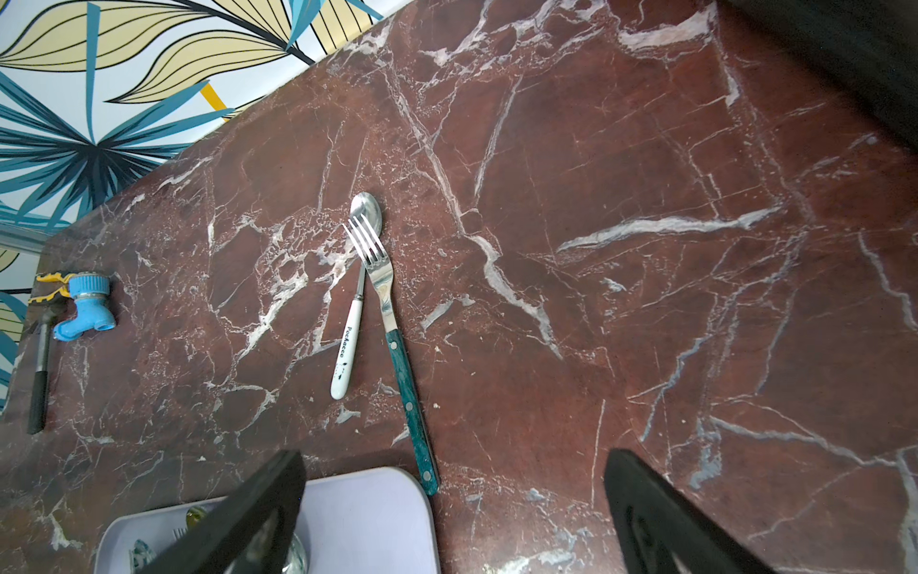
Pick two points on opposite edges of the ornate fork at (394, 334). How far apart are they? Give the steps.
True size: about 20.9 cm
Opposite edges: (360, 219), (438, 479)
Size in pixels = sqrt((438 - 360)^2 + (479 - 219)^2) = 271 px
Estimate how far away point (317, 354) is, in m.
0.30
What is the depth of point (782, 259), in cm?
19.2
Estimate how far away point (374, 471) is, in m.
0.24
